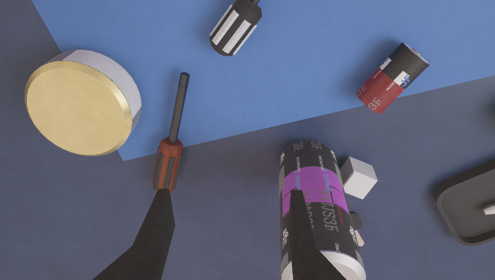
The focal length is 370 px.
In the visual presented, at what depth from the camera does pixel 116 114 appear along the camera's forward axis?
289mm

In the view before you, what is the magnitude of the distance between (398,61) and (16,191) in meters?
0.387

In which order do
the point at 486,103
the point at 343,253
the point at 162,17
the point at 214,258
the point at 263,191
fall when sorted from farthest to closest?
1. the point at 214,258
2. the point at 263,191
3. the point at 486,103
4. the point at 162,17
5. the point at 343,253

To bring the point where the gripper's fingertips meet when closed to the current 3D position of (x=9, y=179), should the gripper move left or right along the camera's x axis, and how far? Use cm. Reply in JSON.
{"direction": "left", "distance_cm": 23.7}

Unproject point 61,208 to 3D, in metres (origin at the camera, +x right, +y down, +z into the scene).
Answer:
(-0.199, 0.073, 0.395)

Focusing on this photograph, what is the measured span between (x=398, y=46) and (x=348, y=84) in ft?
0.153

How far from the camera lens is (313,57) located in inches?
11.49

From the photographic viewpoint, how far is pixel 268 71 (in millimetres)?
300

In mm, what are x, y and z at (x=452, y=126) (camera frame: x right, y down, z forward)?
(175, -12, 316)

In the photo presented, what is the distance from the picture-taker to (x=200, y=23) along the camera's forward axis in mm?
283

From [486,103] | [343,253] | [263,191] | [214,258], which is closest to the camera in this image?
[343,253]

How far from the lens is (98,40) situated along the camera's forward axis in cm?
29.5

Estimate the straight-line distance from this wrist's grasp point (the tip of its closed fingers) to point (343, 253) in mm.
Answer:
113

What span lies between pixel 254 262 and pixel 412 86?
253 mm

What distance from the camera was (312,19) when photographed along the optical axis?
0.276m

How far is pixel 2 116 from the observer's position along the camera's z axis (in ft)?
1.108

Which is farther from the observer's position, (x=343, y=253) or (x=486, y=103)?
(x=486, y=103)

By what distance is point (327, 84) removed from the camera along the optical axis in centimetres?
30.3

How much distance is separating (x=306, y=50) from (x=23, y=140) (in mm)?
275

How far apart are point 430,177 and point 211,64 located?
0.744ft

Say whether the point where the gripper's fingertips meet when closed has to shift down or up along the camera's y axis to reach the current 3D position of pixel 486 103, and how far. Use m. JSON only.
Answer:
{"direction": "up", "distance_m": 0.056}

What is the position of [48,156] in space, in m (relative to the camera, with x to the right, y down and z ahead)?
(-0.194, 0.016, 0.359)

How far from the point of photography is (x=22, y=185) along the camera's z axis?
38.1 centimetres

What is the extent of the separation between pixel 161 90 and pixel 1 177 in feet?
0.672

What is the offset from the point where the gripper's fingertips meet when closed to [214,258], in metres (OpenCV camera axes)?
(-0.031, 0.109, 0.283)

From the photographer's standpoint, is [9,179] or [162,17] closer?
[162,17]

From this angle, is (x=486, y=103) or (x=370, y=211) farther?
(x=370, y=211)
